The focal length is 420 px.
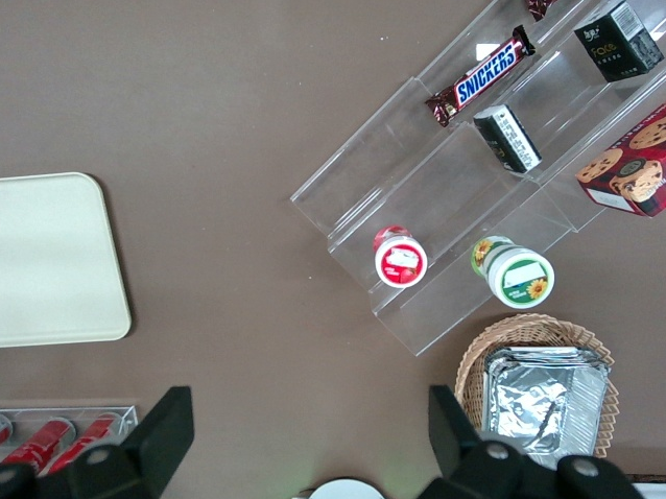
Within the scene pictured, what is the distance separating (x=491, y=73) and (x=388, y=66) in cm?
13.9

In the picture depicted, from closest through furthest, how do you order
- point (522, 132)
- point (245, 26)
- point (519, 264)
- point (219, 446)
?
point (519, 264)
point (522, 132)
point (245, 26)
point (219, 446)

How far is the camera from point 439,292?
1.817 feet

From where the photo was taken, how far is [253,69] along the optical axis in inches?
21.64

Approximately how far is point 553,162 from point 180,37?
1.684 ft

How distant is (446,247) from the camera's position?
0.58 m

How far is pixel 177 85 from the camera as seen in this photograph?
0.56 meters

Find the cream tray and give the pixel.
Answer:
(51, 261)

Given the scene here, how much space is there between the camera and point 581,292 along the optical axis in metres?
0.61

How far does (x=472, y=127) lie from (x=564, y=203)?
14.9cm

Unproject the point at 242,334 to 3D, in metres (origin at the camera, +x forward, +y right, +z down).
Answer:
(0.653, -0.142, 0.134)

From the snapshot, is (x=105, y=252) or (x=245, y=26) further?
(x=105, y=252)

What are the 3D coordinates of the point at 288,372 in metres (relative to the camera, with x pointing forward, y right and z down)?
(0.666, -0.071, 0.197)

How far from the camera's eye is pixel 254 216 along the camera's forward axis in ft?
1.98

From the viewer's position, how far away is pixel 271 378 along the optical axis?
0.67 m

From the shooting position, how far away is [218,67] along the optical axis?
551 millimetres

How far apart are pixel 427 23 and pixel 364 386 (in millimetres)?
531

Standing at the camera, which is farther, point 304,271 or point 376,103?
point 304,271
